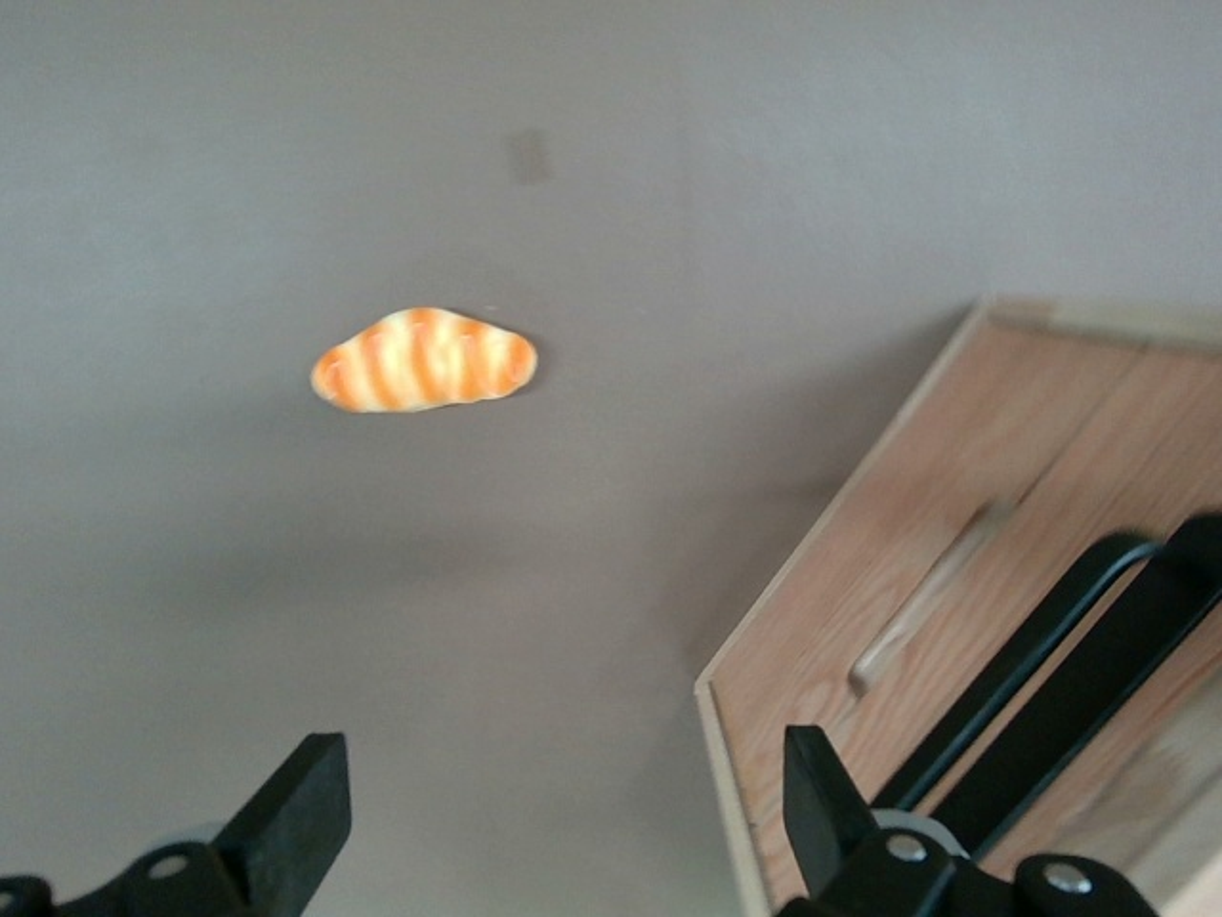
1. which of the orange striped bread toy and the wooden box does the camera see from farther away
When the orange striped bread toy and the wooden box are compared by camera distance, the farther is the orange striped bread toy.
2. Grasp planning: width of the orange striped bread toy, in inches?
The orange striped bread toy measures 2.4 inches across.
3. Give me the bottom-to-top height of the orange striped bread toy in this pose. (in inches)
In this pose, the height of the orange striped bread toy is 1.2 inches.
